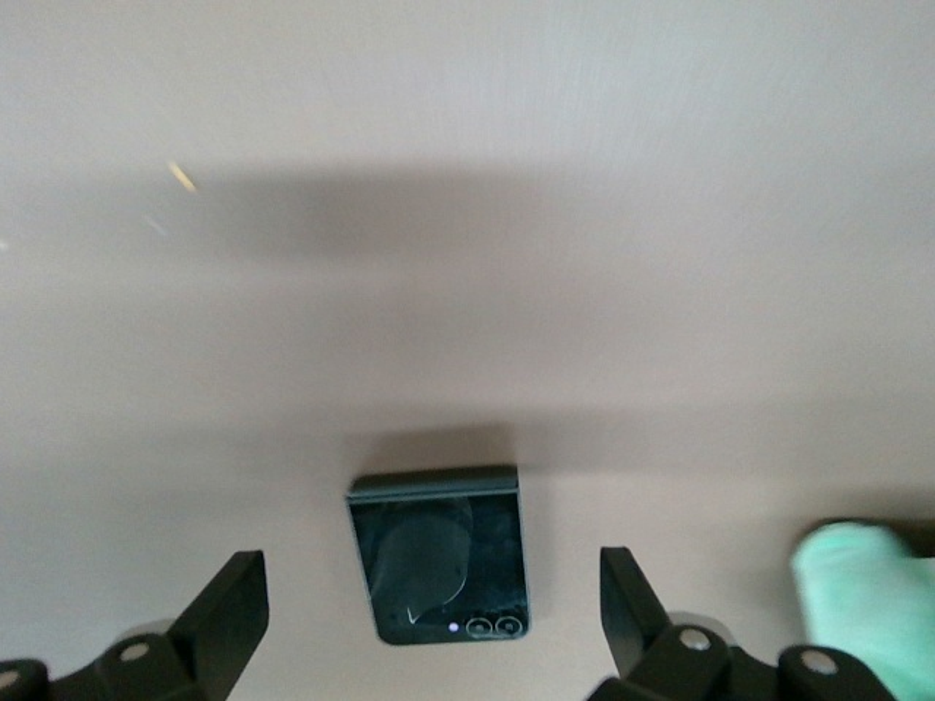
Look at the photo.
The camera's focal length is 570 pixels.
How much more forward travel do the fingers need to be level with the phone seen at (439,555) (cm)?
7.2 centimeters
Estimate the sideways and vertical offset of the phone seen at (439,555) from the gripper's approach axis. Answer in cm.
left by 0.2 centimeters; down by 3.5 centimeters
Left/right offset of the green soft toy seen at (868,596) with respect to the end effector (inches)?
right by 6.3 inches
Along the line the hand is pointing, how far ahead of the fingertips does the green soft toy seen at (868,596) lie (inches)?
1.6 inches
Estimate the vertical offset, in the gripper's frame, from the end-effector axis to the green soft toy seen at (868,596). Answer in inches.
down by 1.4 inches
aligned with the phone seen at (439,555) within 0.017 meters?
no
